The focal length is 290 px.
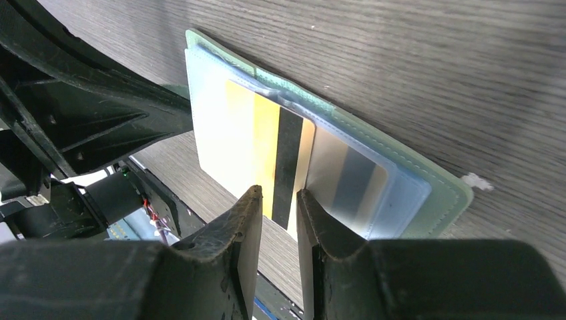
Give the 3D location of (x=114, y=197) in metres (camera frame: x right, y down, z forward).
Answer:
(-0.228, 0.048, 0.384)

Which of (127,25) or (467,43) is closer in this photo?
(467,43)

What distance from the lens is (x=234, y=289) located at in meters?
0.071

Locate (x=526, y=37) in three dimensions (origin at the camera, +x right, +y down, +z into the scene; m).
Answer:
(0.060, -0.030, 0.070)

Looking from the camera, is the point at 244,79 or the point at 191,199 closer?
the point at 244,79

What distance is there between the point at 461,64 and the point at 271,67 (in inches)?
3.11

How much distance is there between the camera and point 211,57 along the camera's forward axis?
6.00 inches

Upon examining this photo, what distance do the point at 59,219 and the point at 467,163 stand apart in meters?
0.404

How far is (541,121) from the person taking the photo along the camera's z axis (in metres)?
0.076

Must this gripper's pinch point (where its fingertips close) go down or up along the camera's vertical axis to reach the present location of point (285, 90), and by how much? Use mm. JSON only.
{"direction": "up", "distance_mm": 49}

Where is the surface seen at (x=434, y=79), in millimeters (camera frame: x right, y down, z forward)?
(47, -25, 89)

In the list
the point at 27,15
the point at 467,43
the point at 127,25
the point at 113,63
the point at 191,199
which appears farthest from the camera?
the point at 191,199

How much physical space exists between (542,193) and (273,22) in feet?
0.367

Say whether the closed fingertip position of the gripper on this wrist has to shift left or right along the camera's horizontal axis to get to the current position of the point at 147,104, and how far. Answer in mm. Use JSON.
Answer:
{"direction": "left", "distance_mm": 76}

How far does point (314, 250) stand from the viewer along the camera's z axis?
72 mm

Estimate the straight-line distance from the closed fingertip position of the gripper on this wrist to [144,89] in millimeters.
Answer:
98

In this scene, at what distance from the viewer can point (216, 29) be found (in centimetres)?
14.9

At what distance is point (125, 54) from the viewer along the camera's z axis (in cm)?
24.8

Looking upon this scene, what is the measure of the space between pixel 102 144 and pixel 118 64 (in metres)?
0.049

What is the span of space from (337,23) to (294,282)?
19.5cm

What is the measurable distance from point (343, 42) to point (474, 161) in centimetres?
6.0

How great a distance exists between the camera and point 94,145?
0.170 m

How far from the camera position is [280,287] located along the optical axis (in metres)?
0.256

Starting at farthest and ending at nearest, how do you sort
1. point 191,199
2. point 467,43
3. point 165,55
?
point 191,199 → point 165,55 → point 467,43

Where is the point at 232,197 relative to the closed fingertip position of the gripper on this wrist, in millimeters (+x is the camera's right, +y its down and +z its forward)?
(-39, 12, 85)

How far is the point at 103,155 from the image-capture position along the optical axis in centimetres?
17.4

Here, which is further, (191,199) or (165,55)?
(191,199)
